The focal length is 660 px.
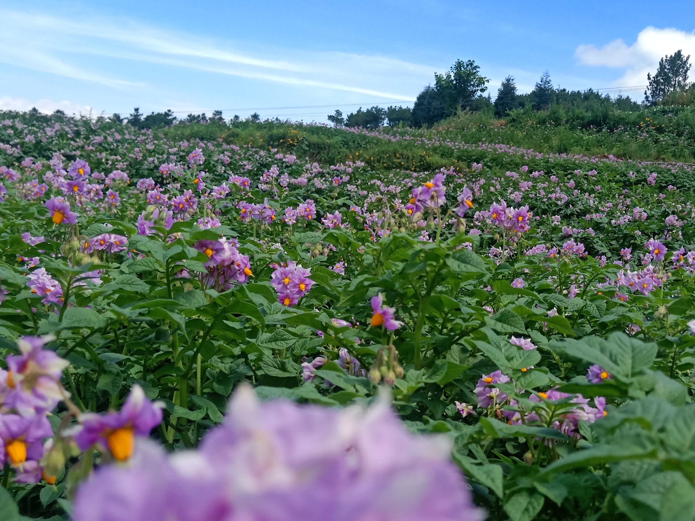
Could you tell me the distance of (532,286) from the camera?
3.98 m

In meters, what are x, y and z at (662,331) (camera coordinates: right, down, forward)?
(1.68, 0.38, 3.37)

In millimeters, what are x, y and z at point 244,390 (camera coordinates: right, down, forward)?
(-89, 116, 596)

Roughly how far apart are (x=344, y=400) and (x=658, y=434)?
0.84m

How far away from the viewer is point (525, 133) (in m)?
24.4

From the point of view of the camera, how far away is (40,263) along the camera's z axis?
3502 millimetres

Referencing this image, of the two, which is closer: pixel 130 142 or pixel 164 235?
pixel 164 235

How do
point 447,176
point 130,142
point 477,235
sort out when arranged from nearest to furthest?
point 477,235, point 447,176, point 130,142

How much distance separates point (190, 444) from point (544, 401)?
1258mm

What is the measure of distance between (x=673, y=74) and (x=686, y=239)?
5770cm

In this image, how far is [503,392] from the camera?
1.92 metres

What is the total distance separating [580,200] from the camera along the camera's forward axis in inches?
485

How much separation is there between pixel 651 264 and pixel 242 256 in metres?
3.68

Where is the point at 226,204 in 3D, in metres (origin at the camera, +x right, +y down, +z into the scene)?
(-1.31, -0.61, 7.54)

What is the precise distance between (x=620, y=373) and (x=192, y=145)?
15184 mm

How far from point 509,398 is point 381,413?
1.59 meters

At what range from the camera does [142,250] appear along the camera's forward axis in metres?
2.70

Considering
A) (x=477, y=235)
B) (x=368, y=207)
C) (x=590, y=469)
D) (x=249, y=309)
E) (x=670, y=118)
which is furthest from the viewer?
(x=670, y=118)

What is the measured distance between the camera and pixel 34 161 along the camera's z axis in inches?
571

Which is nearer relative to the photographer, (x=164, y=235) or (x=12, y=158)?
(x=164, y=235)

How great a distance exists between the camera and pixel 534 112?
29.4 meters

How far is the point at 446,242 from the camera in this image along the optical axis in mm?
2638

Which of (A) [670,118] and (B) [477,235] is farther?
(A) [670,118]
